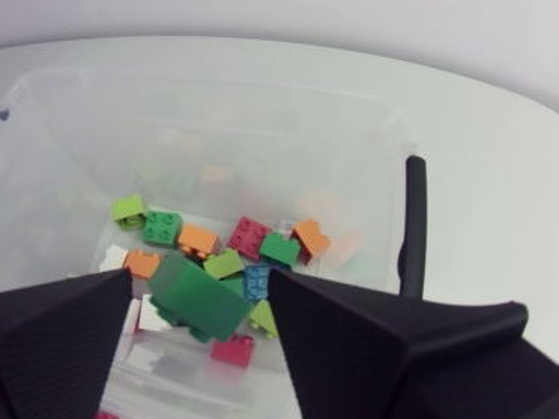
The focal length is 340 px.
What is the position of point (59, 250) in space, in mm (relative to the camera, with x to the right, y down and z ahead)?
(-197, 41, 263)

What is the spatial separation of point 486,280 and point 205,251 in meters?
0.297

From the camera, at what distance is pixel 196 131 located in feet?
0.731

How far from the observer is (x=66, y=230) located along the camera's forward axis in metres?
0.271

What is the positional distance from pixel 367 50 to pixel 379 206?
1.135 feet

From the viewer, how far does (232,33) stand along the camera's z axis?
0.451 metres

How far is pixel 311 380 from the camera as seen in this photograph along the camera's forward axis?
89 mm

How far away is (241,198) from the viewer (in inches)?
11.50

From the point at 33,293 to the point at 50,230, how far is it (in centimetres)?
23.5

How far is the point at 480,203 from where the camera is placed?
1.154 feet

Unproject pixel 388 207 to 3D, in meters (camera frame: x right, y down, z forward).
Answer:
(0.057, 0.000, 0.172)

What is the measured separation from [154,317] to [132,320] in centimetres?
1.9

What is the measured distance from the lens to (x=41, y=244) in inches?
9.40

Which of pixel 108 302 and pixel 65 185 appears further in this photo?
pixel 65 185

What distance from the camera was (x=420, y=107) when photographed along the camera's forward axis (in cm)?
40.1

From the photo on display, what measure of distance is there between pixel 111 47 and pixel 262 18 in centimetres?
24.1

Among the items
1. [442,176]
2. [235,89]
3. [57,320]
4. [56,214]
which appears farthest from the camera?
[442,176]

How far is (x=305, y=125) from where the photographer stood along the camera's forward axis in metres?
0.203

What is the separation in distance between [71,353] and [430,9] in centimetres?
48.1

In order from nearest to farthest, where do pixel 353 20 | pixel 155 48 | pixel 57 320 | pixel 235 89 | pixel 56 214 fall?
pixel 57 320, pixel 235 89, pixel 56 214, pixel 353 20, pixel 155 48

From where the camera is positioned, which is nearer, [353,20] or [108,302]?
[108,302]

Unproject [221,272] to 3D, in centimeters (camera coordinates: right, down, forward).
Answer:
(-4.8, 5.4, 28.3)

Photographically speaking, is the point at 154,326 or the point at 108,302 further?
the point at 154,326
